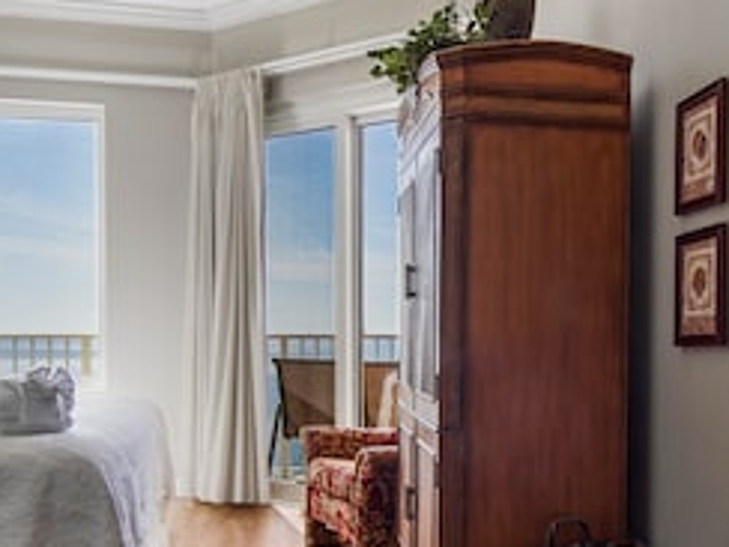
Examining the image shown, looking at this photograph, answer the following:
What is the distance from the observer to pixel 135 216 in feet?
18.4

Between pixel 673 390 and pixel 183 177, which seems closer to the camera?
pixel 673 390

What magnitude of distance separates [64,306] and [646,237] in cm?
397

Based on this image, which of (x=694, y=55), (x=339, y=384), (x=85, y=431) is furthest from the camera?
(x=339, y=384)

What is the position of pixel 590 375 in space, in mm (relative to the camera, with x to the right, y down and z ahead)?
(630, 284, 2468)

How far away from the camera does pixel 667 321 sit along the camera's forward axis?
2522 mm

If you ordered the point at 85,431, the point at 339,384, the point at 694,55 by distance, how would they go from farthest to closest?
the point at 339,384 > the point at 85,431 > the point at 694,55

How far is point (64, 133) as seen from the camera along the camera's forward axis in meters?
5.72

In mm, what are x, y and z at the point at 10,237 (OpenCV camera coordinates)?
(-2051, -190, 5665)

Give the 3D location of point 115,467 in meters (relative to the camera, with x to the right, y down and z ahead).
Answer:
(-0.71, 0.57, 2.71)

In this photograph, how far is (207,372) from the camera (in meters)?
5.34

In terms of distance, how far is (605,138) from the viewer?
2.51m

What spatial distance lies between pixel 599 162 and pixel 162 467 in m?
2.28

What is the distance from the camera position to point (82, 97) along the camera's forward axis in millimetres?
5639

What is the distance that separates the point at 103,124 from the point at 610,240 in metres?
3.92

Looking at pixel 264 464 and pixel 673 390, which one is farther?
pixel 264 464

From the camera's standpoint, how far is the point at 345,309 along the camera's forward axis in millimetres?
5194

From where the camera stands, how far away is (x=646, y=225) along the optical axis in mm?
2675

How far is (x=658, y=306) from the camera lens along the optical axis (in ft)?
8.48

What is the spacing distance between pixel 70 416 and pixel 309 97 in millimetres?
2813

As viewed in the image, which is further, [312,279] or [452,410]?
[312,279]

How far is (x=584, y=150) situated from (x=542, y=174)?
0.45ft

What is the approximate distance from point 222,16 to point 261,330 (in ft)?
6.05
